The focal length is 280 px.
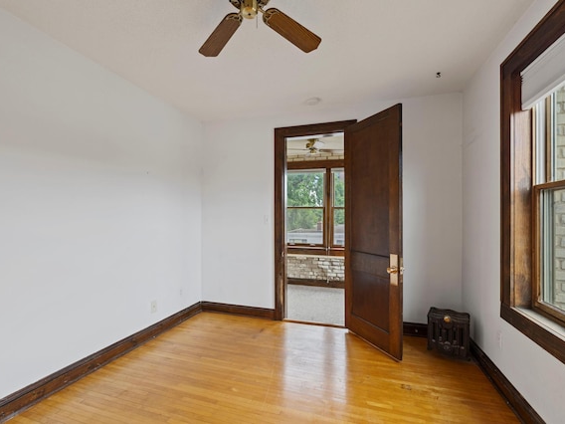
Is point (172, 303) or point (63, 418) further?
point (172, 303)

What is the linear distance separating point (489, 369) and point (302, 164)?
4.45 m

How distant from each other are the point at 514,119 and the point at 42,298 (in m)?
3.53

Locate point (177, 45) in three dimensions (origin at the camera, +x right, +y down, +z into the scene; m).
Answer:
(-0.79, -1.25, 2.09)

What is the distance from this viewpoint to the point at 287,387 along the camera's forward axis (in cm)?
214

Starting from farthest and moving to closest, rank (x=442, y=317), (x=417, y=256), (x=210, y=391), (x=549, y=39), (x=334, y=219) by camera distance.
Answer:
(x=334, y=219), (x=417, y=256), (x=442, y=317), (x=210, y=391), (x=549, y=39)

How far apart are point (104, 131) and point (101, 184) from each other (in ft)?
1.55

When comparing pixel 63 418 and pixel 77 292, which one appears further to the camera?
pixel 77 292

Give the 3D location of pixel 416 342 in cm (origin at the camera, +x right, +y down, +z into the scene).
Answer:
(137, 134, 293)

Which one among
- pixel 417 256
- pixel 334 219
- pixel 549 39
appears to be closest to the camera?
pixel 549 39

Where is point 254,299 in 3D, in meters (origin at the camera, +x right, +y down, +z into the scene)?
(-0.37, 1.13, 3.66)

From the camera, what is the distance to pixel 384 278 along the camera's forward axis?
8.90 feet

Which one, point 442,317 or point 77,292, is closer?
point 77,292

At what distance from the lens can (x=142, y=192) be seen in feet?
9.45

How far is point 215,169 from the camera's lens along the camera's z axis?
384cm

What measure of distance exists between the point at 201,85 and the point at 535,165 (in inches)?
109

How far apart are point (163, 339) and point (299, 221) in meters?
3.69

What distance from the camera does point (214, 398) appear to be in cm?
200

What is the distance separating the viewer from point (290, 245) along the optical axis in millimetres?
6069

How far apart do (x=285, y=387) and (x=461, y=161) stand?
2754 mm

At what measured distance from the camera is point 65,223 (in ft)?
6.95

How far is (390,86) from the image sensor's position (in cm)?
283

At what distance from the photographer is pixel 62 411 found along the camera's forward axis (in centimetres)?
184
